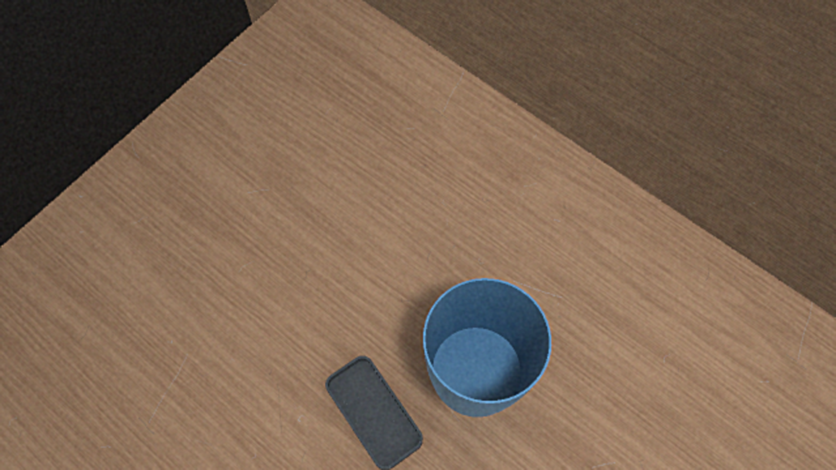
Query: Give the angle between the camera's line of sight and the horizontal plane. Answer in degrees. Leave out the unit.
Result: 67
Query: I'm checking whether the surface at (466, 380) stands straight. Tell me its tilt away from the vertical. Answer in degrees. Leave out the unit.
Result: 90
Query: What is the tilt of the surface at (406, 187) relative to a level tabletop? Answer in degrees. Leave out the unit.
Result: 0
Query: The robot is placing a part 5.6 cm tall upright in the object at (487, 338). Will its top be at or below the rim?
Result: yes
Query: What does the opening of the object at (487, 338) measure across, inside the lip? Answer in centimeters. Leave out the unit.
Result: 7.9
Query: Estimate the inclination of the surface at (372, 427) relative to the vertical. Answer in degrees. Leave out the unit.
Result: 90
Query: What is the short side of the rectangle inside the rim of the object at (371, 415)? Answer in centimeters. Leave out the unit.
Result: 3.5
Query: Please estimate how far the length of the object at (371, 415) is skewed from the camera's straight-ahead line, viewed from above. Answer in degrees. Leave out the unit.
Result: 36
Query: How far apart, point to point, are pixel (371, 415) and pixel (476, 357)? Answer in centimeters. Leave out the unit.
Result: 8.9
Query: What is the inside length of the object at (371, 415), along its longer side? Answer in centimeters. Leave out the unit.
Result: 7.6
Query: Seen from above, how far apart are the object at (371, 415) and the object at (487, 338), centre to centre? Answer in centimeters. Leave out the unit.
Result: 8.2
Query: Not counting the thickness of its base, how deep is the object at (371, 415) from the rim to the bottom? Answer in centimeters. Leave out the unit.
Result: 0.8
